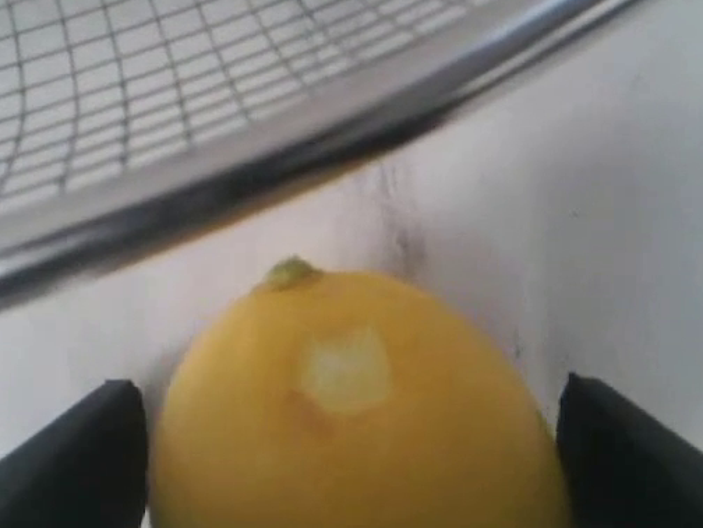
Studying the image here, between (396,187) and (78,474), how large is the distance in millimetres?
70

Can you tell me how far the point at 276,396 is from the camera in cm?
8.6

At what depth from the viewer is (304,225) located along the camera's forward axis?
126 millimetres

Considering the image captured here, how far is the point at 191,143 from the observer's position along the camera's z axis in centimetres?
12.0

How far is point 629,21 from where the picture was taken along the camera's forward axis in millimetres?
129

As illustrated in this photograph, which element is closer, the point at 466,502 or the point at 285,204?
the point at 466,502

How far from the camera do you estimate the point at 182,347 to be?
0.12m

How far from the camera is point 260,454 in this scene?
8.3 centimetres

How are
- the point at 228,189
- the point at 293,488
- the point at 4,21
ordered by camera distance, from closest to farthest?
the point at 228,189 < the point at 293,488 < the point at 4,21

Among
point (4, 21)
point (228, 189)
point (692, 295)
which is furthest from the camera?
point (692, 295)

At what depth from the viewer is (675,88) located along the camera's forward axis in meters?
0.13

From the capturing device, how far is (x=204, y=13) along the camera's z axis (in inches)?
4.56

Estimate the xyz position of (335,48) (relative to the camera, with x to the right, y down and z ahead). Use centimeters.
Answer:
(-0.3, -3.8, 12.0)

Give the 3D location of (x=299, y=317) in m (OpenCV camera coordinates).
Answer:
(-0.007, 0.007, 0.092)

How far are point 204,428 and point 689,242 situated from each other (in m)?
0.10

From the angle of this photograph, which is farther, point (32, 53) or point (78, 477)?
point (32, 53)

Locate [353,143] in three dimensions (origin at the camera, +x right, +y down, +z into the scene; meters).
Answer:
(0.000, -0.011, 0.065)

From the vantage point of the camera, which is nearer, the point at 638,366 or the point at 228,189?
the point at 228,189

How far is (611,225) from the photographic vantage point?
0.441 ft

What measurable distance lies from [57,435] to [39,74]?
0.06 metres

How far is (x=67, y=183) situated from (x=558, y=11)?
8.4cm

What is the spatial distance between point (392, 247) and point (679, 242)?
0.06 m
